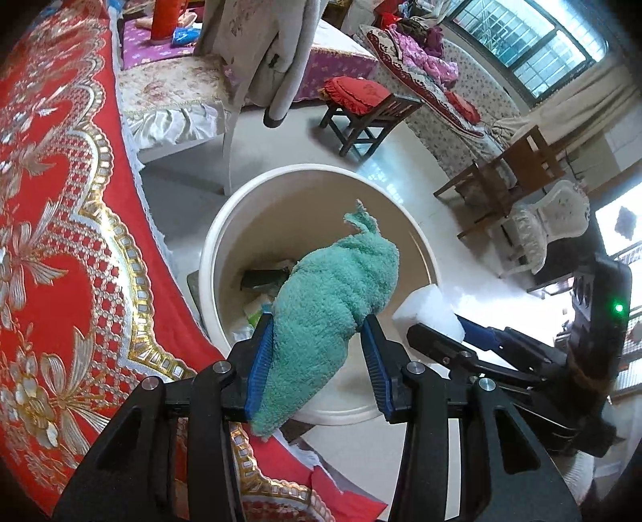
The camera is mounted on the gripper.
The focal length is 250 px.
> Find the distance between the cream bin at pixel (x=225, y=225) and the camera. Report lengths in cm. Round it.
20cm
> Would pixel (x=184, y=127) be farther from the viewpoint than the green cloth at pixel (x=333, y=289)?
yep
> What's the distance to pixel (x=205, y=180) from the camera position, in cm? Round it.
94cm
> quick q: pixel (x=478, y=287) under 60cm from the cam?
nope
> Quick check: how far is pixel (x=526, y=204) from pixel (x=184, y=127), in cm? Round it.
217cm
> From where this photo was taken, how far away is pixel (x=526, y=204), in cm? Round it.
138cm
